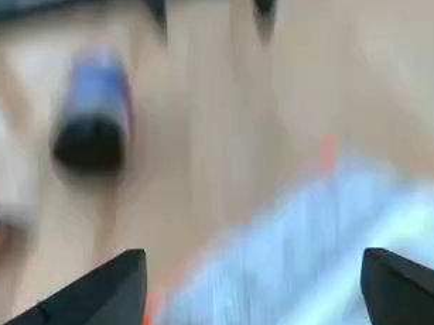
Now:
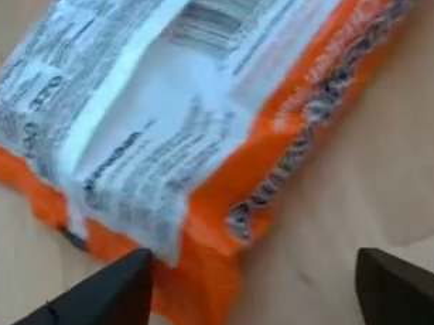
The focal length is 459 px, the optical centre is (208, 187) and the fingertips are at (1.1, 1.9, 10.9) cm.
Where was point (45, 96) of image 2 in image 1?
out of view
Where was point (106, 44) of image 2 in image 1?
[289, 304]
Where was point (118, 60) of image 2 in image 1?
[298, 323]
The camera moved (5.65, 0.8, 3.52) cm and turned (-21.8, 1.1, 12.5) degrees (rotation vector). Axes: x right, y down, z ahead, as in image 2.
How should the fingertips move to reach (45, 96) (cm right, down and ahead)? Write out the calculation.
Same point in image 1: out of view, so can't triangulate
Depth ≈ 12.9 cm
Right of the camera = (x - centre x) * depth / focal length = (45 - 208) * 12.9 / 459 = -4.6 cm
Down from the camera = (y - centre y) * depth / focal length = (96 - 187) * 12.9 / 459 = -2.6 cm
Offset = (right, down, depth) - fingertips = (-4.6, -2.6, 12.9) - (1.1, 1.9, 10.9) = (-5.7, -4.5, 2.0) cm
Between the fingers? no
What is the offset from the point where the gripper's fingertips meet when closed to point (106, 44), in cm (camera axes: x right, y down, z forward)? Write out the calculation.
Same point in image 1: (289, 304)
Lens distortion: small
Without the rotation = (289, 304) rotated by (21.8, -1.1, -12.5) degrees = (283, 109)
Shift in x = 283 - 106 = 177 px
Pixels from centre = 283 - 208 = 75 px
Depth = (focal length * move right - pixels from centre * move ahead) / shift = (459 * 5.65 - 75 * 3.52) / 177 = (2593.35 - 264) / 177 = 2329.35 / 177 = 13.2 cm
Right of the camera = (x - centre x) * depth / focal length = (106 - 208) * 13.2 / 459 = -2.9 cm
Down from the camera = (y - centre y) * depth / focal length = (44 - 187) * 13.2 / 459 = -4.1 cm
Offset = (right, down, depth) - fingertips = (-2.9, -4.1, 13.2) - (1.1, 1.9, 10.9) = (-4.0, -6.0, 2.3) cm
Between the fingers? no
